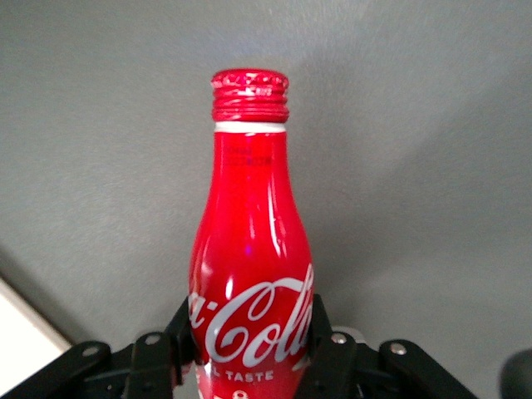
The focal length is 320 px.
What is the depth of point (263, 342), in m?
0.11
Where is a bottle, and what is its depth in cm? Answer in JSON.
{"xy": [252, 273], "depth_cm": 10.5}
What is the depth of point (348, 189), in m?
0.18
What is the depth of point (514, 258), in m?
0.18
